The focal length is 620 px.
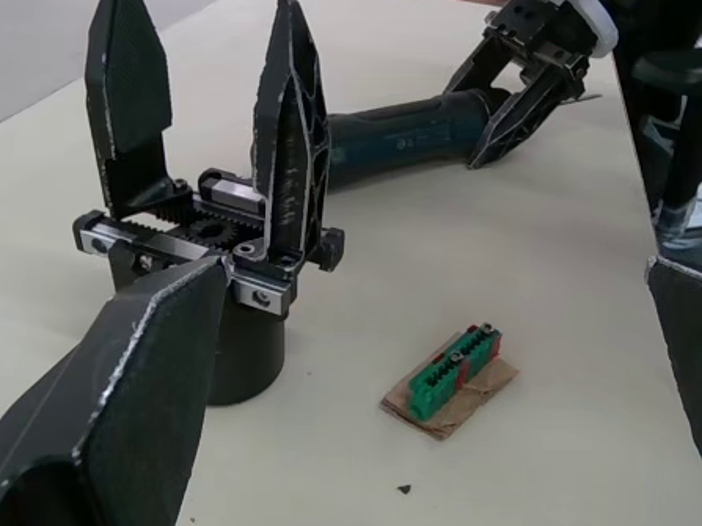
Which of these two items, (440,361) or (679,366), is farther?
(440,361)

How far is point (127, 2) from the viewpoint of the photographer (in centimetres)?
17.2

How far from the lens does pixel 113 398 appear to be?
2.61 inches

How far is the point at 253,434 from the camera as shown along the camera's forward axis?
0.222 metres

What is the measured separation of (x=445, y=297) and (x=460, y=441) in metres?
0.078

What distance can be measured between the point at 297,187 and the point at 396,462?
102 mm

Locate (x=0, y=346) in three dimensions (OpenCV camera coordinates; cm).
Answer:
(-13.3, 3.2, 24.6)

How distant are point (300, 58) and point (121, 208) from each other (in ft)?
0.267

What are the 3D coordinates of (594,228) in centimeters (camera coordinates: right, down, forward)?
(13.4, -1.9, 33.3)

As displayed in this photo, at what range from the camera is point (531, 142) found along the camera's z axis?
1.349 feet

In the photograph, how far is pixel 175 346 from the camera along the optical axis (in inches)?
3.21

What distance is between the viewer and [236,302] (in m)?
0.196

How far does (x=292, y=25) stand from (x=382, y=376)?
0.140 metres

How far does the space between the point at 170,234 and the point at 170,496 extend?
133 millimetres

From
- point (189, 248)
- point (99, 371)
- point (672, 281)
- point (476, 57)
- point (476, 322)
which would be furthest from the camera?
point (476, 57)

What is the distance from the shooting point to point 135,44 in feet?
0.595

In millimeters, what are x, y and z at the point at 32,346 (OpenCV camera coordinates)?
(-122, 32, 248)

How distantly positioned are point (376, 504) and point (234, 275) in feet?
0.285

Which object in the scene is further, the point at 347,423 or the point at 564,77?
the point at 564,77

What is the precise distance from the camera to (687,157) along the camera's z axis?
2.861 feet

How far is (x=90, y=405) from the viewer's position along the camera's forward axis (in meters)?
0.065

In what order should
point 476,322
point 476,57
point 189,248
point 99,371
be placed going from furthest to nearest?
1. point 476,57
2. point 476,322
3. point 189,248
4. point 99,371
